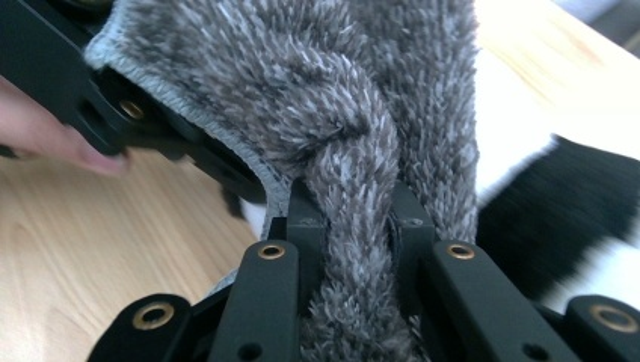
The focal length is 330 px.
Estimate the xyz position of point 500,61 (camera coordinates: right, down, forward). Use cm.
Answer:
(15.5, -10.2, 27.8)

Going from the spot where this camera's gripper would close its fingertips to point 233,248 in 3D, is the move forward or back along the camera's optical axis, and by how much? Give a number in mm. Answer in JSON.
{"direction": "forward", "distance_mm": 81}

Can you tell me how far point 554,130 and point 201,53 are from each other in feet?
0.882

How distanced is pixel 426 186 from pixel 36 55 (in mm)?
125

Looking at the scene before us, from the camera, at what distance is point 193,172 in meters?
0.214

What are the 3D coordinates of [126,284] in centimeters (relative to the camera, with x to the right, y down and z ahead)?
(-10.7, 5.8, 18.1)

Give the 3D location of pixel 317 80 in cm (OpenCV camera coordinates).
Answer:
(0.0, -2.5, 8.2)

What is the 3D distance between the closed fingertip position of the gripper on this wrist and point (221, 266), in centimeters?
10.9

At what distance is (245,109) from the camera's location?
0.084 m

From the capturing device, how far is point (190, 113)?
0.088 m

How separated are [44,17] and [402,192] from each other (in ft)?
0.380

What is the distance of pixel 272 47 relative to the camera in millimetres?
79

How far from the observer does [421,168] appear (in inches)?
3.71

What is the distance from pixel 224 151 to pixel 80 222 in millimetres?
147

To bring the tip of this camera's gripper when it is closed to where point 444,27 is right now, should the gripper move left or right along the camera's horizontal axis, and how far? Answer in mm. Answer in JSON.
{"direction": "right", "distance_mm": 25}

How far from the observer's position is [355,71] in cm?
8.4

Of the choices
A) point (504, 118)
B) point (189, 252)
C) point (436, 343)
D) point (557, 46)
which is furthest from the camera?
point (557, 46)

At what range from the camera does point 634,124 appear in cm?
25.6

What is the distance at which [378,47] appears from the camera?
0.300 feet

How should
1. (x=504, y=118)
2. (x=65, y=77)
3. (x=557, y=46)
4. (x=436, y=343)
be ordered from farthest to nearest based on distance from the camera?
(x=557, y=46) → (x=504, y=118) → (x=65, y=77) → (x=436, y=343)

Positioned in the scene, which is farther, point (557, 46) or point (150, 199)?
point (557, 46)

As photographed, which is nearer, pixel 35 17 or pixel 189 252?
pixel 35 17

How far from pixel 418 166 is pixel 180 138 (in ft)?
0.229

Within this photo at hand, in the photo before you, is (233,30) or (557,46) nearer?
(233,30)

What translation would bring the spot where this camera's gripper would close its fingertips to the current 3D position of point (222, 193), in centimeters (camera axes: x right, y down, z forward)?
(-7.0, 0.2, 9.6)

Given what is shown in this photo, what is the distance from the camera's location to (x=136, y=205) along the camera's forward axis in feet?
0.662

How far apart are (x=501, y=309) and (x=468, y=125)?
0.180 feet
